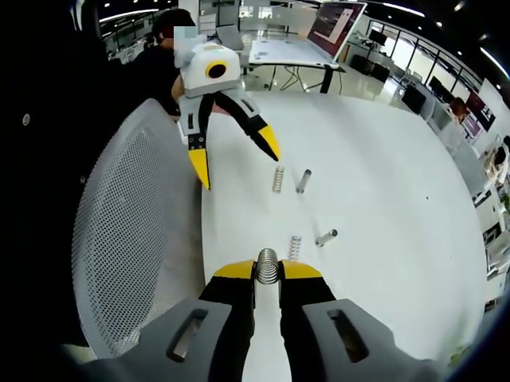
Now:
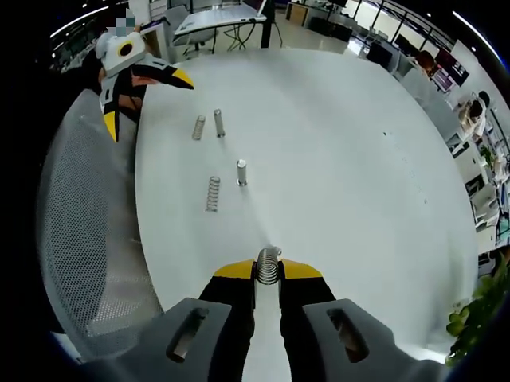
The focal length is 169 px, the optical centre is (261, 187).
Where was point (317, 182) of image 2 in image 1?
[377, 247]
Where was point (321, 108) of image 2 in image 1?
[381, 171]
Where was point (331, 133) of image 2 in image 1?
[389, 198]
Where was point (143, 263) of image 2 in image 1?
hidden
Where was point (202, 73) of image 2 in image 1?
[272, 112]
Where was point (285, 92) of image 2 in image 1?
[353, 151]
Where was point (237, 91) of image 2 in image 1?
[310, 142]
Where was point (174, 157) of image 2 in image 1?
[252, 205]
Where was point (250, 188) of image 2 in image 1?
[326, 249]
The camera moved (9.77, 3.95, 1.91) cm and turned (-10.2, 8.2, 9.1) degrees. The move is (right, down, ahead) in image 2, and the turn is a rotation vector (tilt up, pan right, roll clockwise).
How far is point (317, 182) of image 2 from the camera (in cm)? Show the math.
Match in image 1: (377, 247)
Lens distortion: too large to triangulate
Estimated depth ≈ 27.2 cm
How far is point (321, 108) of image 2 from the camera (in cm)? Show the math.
Match in image 1: (381, 171)
Lens distortion: too large to triangulate
Estimated depth ≈ 35.4 cm
